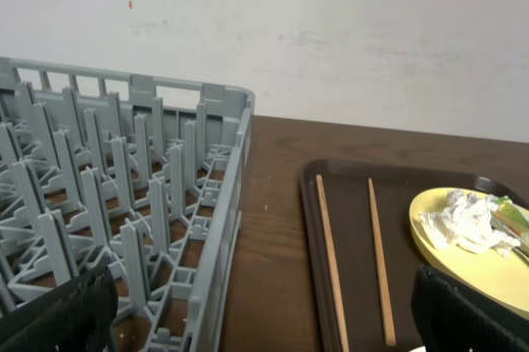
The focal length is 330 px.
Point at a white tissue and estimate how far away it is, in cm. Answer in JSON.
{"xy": [458, 225], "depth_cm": 33.9}
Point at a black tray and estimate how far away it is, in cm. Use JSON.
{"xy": [398, 182], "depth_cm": 46.4}
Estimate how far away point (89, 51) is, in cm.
55.5
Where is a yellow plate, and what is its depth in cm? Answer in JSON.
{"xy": [500, 277], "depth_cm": 32.8}
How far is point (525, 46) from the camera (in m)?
0.550
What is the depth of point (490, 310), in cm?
6.6
